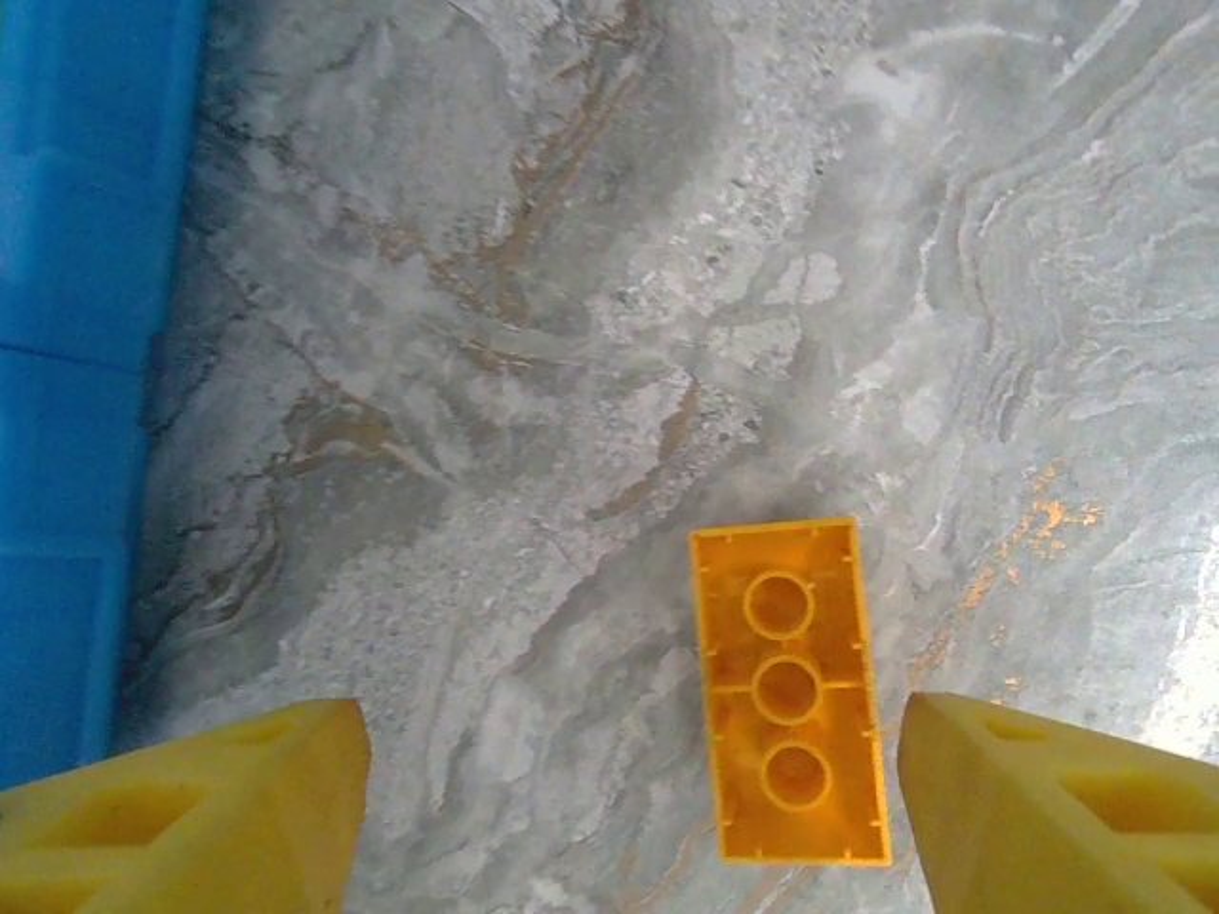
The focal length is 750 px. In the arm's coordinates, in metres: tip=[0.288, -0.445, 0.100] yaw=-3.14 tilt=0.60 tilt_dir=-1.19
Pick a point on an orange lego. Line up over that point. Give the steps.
Orange lego: at (791, 695)
Going straight down, the gripper lands at: (700, 663)
Gap right in the picture ≈ 0.018 m
Gap up in the picture ≈ -0.005 m
Picture right, in the arm's axes = (cos(yaw), sin(yaw)) = (cos(-3.14), sin(-3.14)) = (-1.000, -0.002)
Picture up, in the arm's axes = (-sin(yaw), cos(yaw)) = (0.002, -1.000)
Move = gap right · picture right + gap up · picture up = 0.018 · (-1.000, -0.002) + (-0.005) · (0.002, -1.000) = (-0.018, 0.005) m
New position = tip + move = (0.288, -0.445) + (-0.018, 0.005) = (0.270, -0.440) m
Length of the move = √((-0.018)² + 0.005²) = 0.019 m
Lined up to begin with (within 0.02 m)? 0.019 < 0.02, so yes
